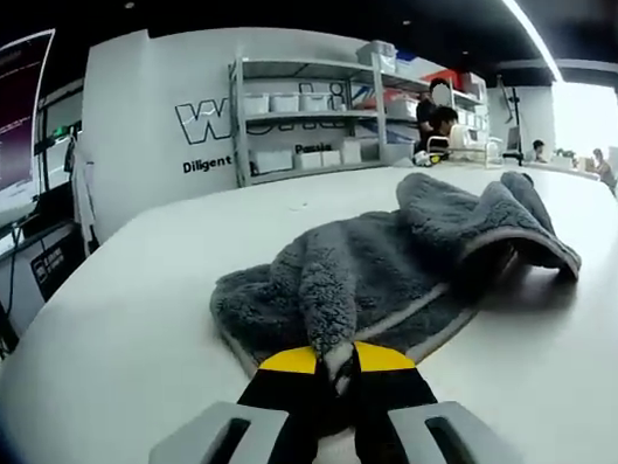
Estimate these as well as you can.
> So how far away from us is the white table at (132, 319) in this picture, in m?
From the viewpoint of this photo, the white table at (132, 319) is 0.166 metres away.
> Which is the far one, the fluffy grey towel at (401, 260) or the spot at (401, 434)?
Of the fluffy grey towel at (401, 260) and the spot at (401, 434), the one farther from the camera is the fluffy grey towel at (401, 260).
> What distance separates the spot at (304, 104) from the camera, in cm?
Measured from the camera, the spot at (304, 104) is 230.0 centimetres away.
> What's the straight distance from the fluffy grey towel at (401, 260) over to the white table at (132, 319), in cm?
distance from the fluffy grey towel at (401, 260) to the white table at (132, 319) is roughly 22.4 centimetres
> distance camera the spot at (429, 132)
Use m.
The spot at (429, 132) appears at a camera distance of 2.299 metres.
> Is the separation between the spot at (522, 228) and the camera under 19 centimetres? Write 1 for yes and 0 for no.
1
